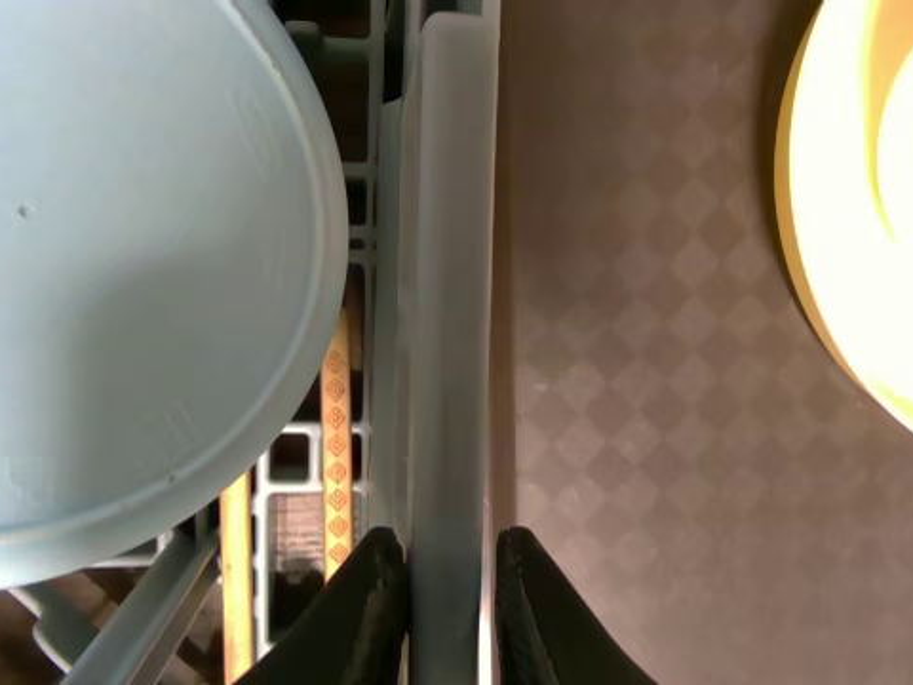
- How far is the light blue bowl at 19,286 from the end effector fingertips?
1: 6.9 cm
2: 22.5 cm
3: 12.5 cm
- 1: 6.9 cm
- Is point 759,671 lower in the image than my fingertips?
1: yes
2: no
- 1: yes
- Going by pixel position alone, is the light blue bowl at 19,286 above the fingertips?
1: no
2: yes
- 2: yes
